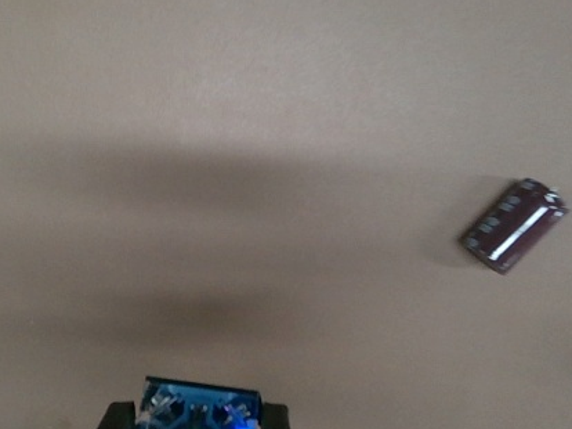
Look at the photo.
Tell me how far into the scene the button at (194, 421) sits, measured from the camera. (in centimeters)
It's about 15.0 cm away.
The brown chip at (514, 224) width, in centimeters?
The brown chip at (514, 224): about 3.3 cm.
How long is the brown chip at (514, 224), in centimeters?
About 5.3 cm, I think.
